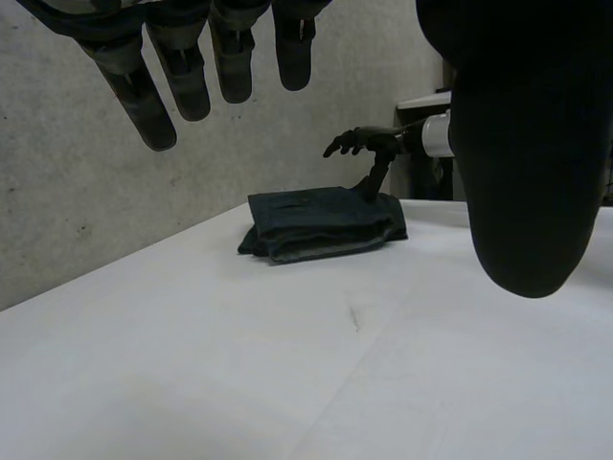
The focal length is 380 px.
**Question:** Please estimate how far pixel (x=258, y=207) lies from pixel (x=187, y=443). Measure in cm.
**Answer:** Straight line: 40.6 cm.

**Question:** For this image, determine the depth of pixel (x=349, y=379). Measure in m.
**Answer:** Roughly 0.312 m from the viewpoint.

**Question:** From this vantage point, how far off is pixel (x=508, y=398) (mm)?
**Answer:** Roughly 270 mm.

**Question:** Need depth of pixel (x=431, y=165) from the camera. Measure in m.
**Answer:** Its depth is about 0.588 m.

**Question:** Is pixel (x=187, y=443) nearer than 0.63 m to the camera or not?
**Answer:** Yes

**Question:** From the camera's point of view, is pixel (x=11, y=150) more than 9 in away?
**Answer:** Yes

